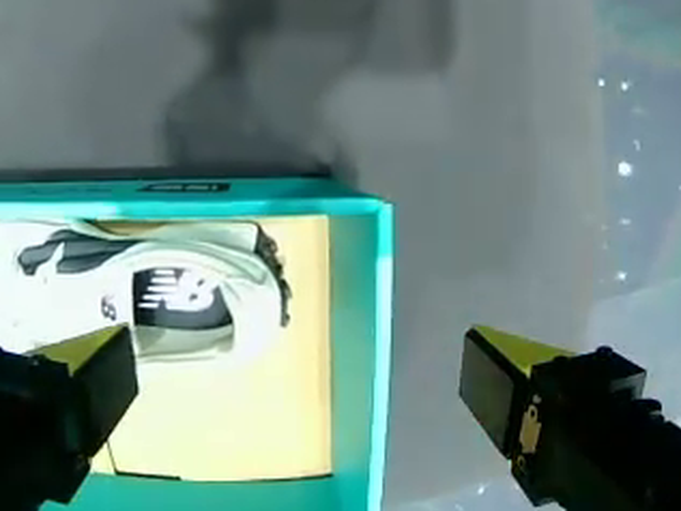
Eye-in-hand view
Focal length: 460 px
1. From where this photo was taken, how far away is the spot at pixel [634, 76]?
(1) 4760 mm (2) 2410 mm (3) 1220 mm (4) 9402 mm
3
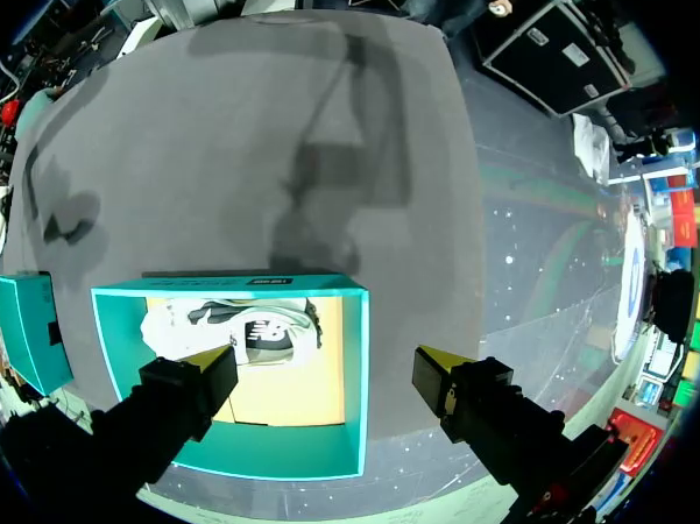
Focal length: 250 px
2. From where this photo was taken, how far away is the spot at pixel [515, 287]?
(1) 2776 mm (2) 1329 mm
2
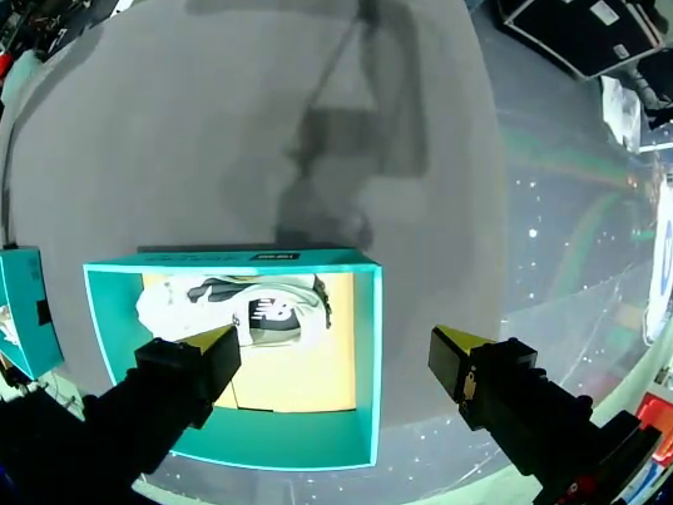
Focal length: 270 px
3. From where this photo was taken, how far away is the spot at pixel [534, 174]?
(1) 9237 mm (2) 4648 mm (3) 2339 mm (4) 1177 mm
4
